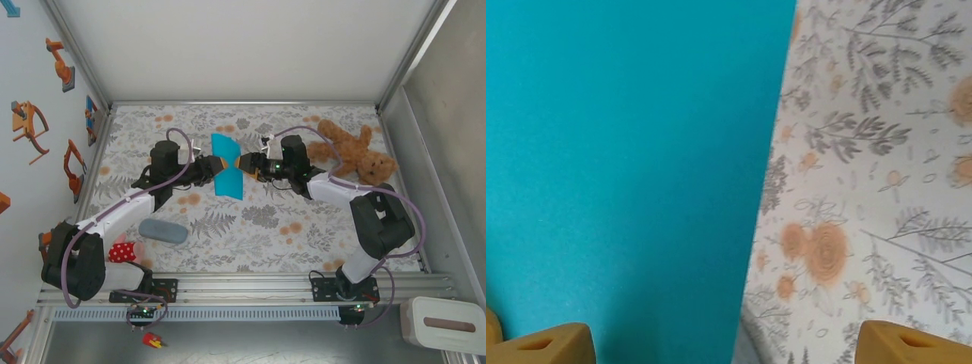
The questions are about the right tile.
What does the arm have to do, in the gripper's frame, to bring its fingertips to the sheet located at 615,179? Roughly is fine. Left: 2 cm, up: 3 cm, forward: 2 cm.
